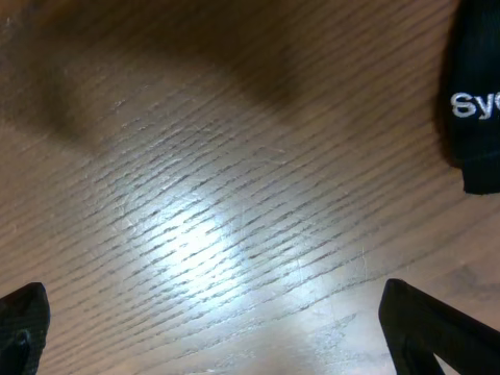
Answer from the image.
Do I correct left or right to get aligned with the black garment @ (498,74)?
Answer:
Looks like right.
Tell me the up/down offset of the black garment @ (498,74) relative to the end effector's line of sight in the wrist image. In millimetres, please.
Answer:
Looks like 58 mm up.
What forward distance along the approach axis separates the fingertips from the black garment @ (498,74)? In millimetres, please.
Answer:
51 mm more.
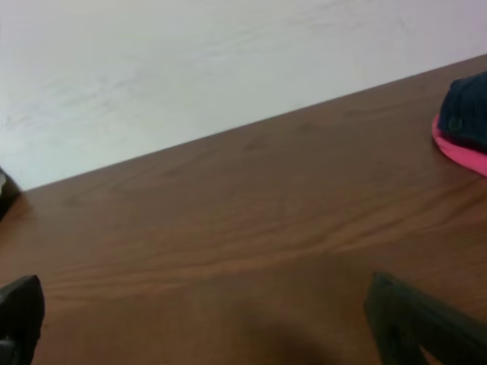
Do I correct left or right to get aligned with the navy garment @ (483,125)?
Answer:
Looks like right.
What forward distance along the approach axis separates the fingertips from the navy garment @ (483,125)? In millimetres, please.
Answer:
225 mm more.
